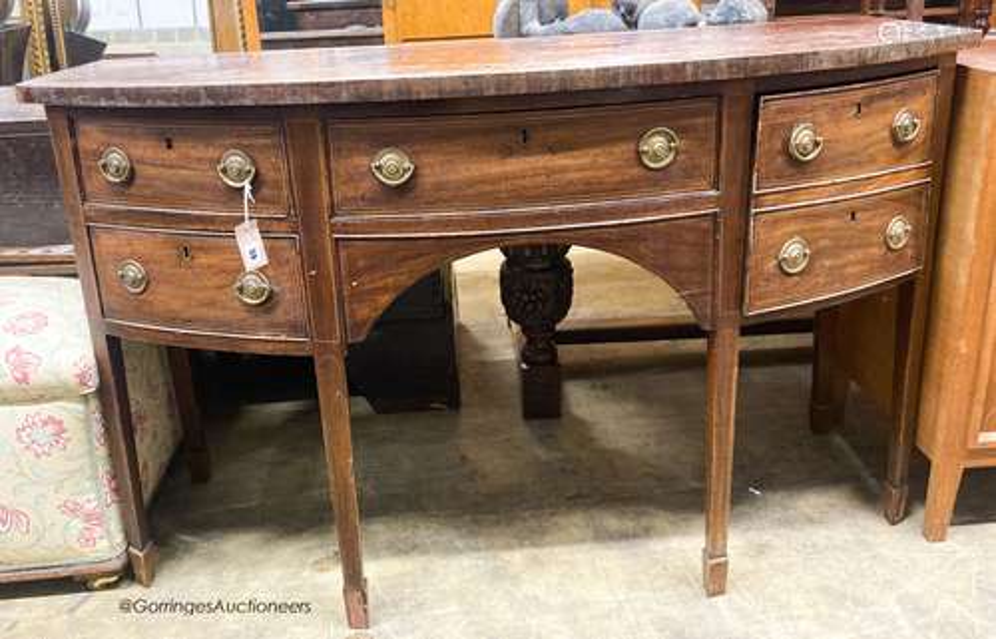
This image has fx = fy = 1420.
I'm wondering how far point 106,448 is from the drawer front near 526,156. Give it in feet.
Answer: 3.3 feet
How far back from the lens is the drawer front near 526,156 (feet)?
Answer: 7.7 feet
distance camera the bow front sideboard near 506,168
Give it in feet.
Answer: 7.7 feet
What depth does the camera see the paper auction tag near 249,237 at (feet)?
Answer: 7.8 feet
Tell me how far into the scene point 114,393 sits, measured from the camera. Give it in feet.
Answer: 8.6 feet
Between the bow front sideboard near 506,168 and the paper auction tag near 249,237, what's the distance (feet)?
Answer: 1.5 feet
